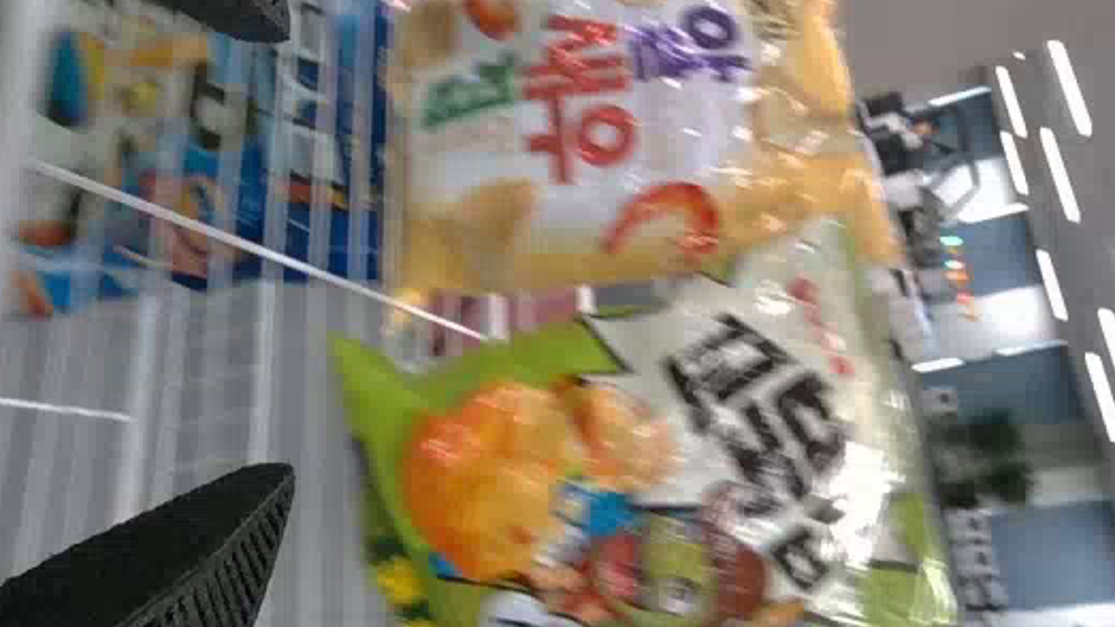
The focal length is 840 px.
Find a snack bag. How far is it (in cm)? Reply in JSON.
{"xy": [627, 120], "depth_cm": 36.3}
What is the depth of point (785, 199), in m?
0.360
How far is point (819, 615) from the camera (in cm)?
31.2
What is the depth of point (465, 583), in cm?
29.7
